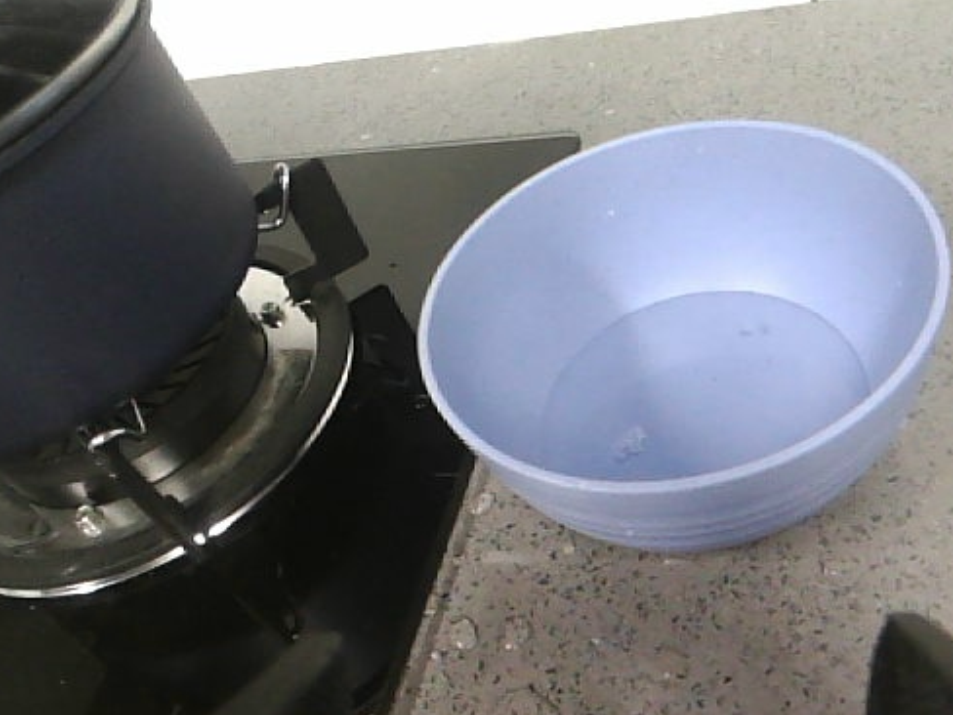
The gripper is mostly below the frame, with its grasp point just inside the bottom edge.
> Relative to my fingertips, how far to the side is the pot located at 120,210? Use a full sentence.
The side offset from the fingertips to the pot located at 120,210 works out to 0.137 m left.
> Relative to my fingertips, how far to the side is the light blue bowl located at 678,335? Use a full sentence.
The side offset from the fingertips to the light blue bowl located at 678,335 works out to 0.024 m right.
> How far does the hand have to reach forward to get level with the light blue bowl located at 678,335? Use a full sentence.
Along the gripper's pointing direction, the light blue bowl located at 678,335 lies ahead of the fingertips by 0.216 m.
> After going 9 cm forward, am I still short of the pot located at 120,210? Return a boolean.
True
